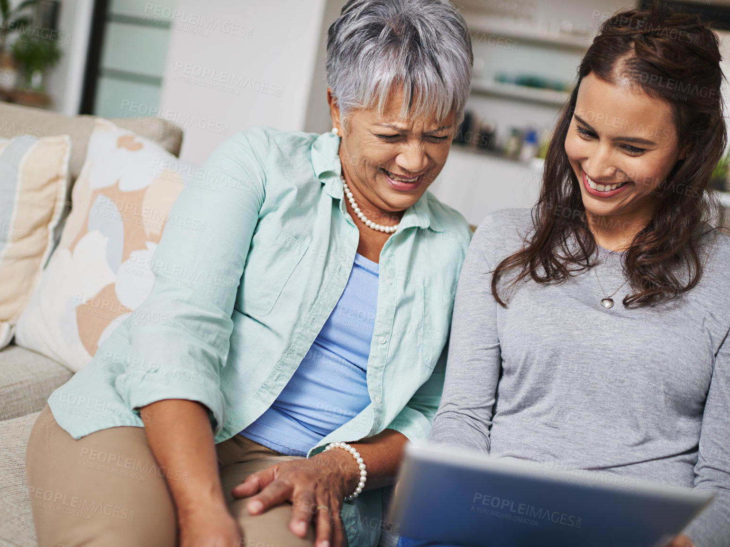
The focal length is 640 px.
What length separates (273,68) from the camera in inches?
156

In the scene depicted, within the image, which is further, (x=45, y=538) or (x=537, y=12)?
(x=537, y=12)

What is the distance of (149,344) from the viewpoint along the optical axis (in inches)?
38.1

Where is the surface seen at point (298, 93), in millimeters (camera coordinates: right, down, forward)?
(-405, -1106, 3931)

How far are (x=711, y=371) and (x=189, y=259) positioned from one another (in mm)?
862

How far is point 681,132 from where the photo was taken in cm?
107

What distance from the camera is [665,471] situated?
3.37ft

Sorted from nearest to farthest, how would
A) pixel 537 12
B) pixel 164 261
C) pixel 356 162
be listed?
pixel 164 261, pixel 356 162, pixel 537 12

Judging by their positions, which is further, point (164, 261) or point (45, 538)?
point (164, 261)

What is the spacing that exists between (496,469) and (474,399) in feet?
1.46

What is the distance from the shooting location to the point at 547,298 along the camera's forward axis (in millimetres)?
1133

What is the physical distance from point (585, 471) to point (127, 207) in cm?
110

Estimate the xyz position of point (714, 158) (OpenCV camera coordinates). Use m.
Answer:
(0.60, -0.20, 1.11)

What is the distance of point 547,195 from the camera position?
1.25 meters

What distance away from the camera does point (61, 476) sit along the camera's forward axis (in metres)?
0.92

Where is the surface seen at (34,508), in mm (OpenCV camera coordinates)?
(-479, 341, 930)

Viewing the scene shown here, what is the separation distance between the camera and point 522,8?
5237 mm

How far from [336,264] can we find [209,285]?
250mm

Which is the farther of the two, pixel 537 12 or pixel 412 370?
pixel 537 12

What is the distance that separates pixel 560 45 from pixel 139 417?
515 centimetres

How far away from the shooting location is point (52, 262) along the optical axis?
1.52m

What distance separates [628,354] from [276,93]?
328cm

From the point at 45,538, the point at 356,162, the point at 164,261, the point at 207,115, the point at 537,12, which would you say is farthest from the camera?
the point at 537,12
